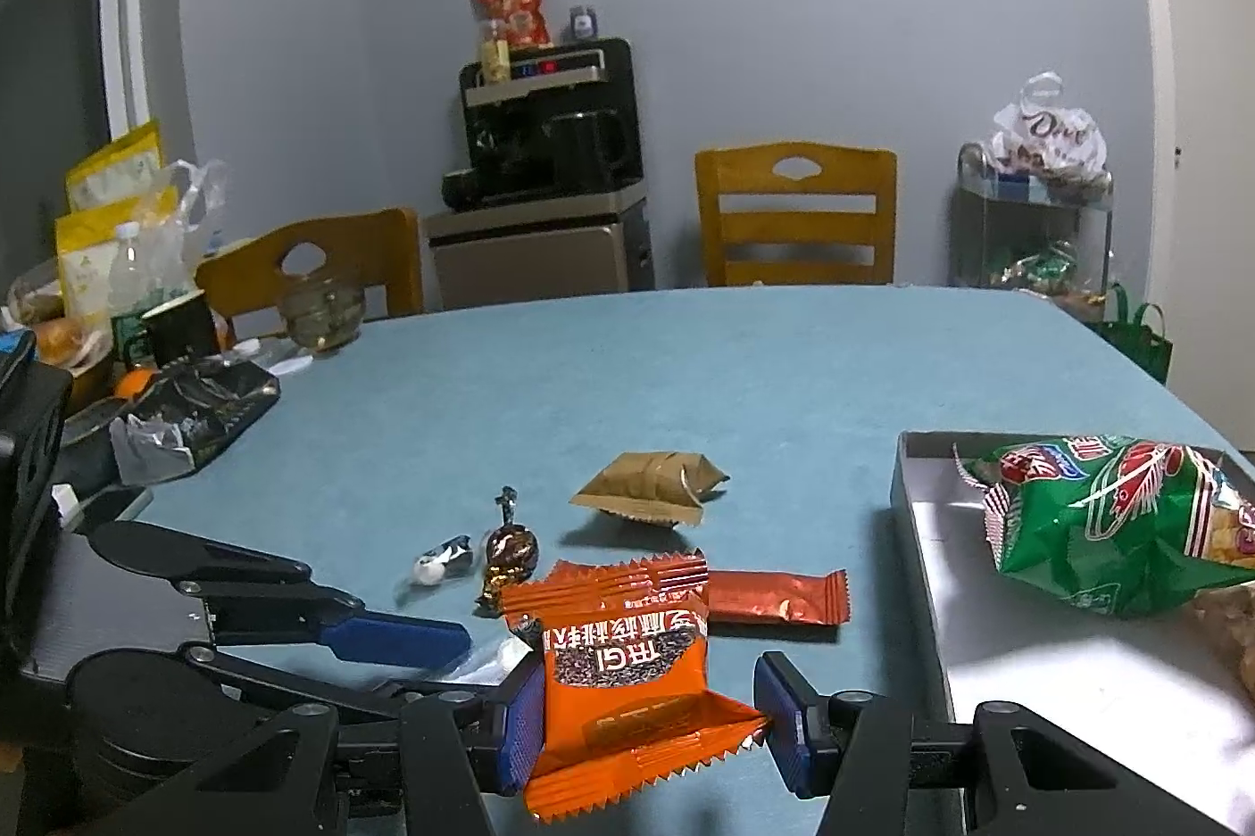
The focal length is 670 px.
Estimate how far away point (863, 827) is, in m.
0.06
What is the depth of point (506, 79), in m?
1.27
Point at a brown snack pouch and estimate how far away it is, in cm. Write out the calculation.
Pixel: (642, 486)
Edges: (587, 483), (710, 490)
Size in the image = √((710 − 587)² + (490 − 483)²) = 123 px
Actual size ≈ 6.3 cm
Distance = focal length × actual size ÷ size in the image = 670 × 6.3 ÷ 123 = 34.3 cm
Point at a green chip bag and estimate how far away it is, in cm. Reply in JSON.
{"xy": [1123, 526], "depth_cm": 19.9}
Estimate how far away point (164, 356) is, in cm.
59.4
